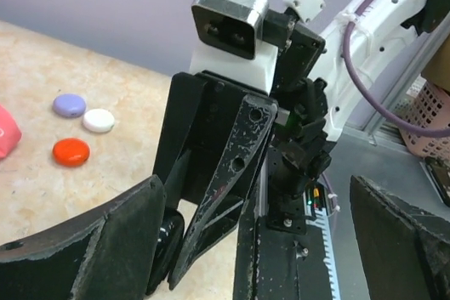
Does the glossy orange disc at column 70, row 151 sit on the left-hand side of the gripper in this picture?
[a] Yes
[b] No
Answer:
a
Is the glossy orange disc at column 70, row 151 still farther away than 10 cm along the line the tool tip is pointing?
[a] Yes
[b] No
Answer:
a
